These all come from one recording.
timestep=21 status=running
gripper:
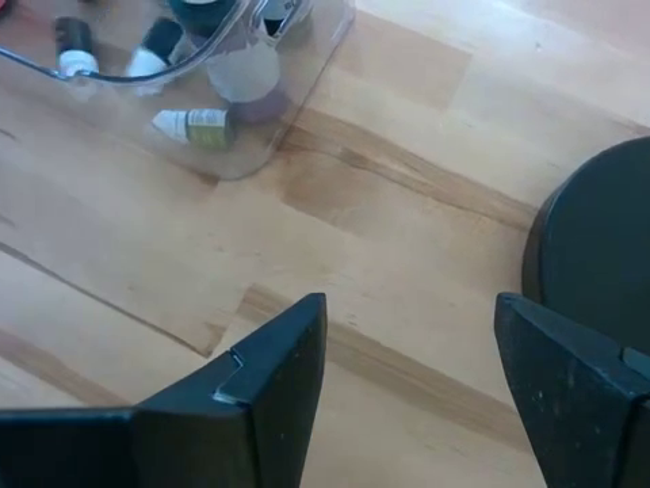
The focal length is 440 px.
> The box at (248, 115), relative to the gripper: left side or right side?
left
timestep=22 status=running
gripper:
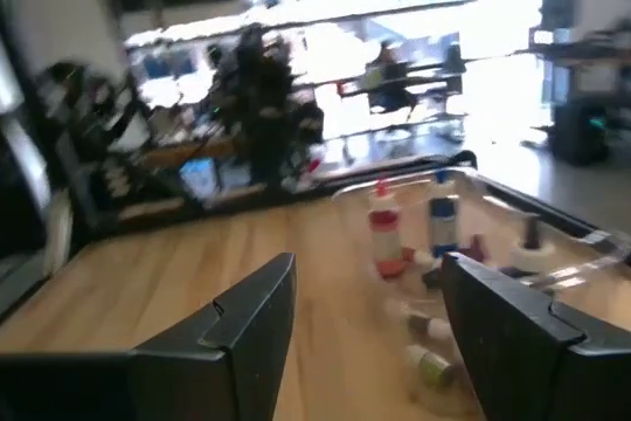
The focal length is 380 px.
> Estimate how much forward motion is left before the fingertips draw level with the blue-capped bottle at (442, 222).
31.4 centimeters
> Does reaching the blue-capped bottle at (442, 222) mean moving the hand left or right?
right
